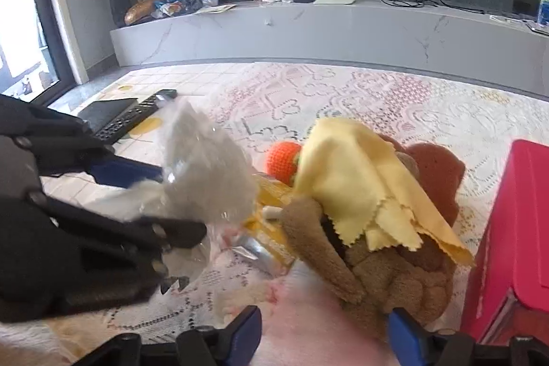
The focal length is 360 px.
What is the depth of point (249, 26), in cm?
163.7
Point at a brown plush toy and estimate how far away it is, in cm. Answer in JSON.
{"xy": [393, 280], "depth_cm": 18.9}
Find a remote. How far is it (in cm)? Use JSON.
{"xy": [136, 118], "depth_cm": 46.5}
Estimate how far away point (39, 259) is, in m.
0.085
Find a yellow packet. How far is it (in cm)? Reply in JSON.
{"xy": [269, 242], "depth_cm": 24.9}
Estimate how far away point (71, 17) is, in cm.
166.3
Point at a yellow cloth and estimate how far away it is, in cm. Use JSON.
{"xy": [355, 175], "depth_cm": 19.1}
